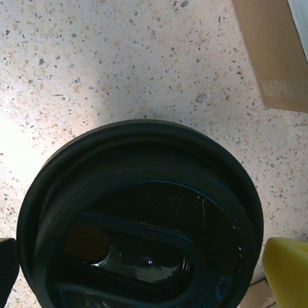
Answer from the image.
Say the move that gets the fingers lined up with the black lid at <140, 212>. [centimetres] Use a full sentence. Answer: To line the gripper up with the black lid at <140, 212>, it should move 0.1 cm right and 2.4 cm up.
